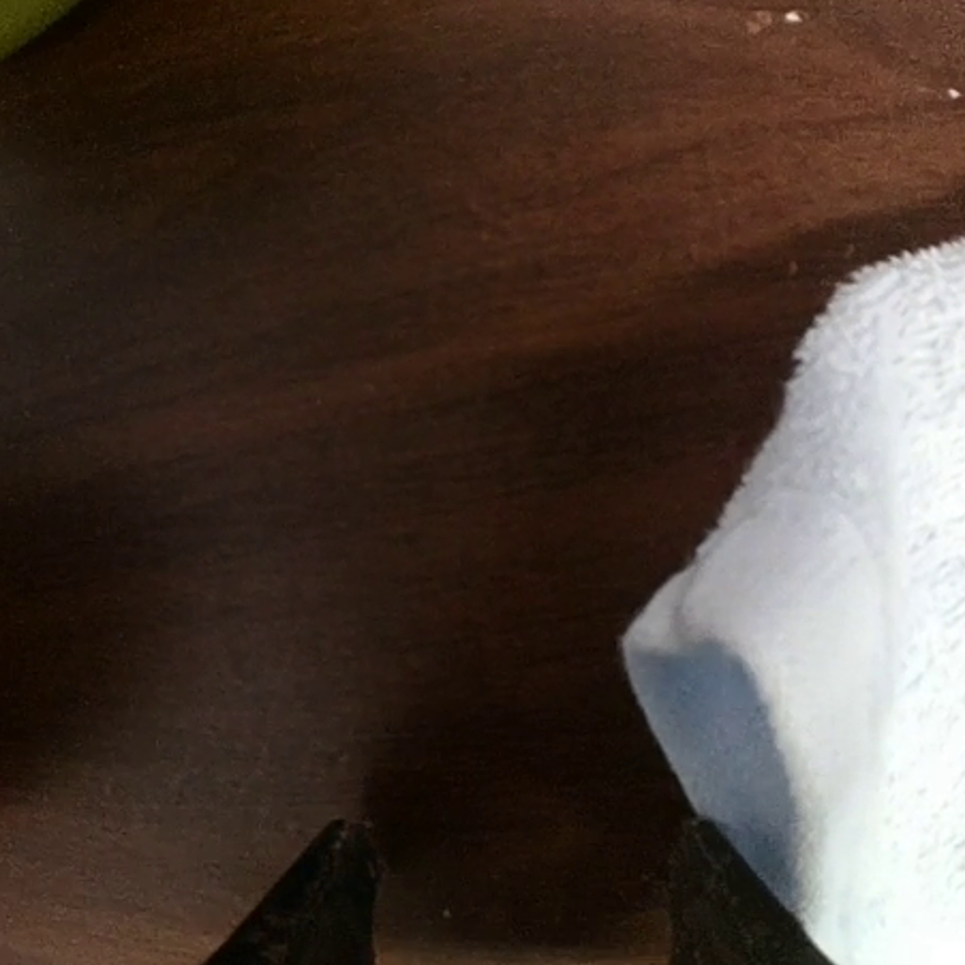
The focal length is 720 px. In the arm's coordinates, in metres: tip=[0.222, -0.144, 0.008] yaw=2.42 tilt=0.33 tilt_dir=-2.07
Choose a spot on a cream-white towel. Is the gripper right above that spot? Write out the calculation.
Cream-white towel: pixel (906, 675)
Spot straight below the gripper: (521, 847)
Error right in the image: about 0.054 m
Error up in the image: about 0.028 m
Image right, in the arm's axes = (cos(yaw), sin(yaw)) = (cos(2.42), sin(2.42)) = (-0.751, 0.661)
Image up, in the arm's axes = (-sin(yaw), cos(yaw)) = (-0.661, -0.751)
Move = error right * image right + error up * image up = 0.054 * (-0.751, 0.661) + 0.028 * (-0.661, -0.751) = (-0.059, 0.015) m
New position = tip + move = (0.222, -0.144) + (-0.059, 0.015) = (0.163, -0.129) m
Distance to move = sqrt((-0.059)^2 + 0.015^2) = 0.061 m
Lined up (within 0.02 m)? 0.061 >= 0.02, so no
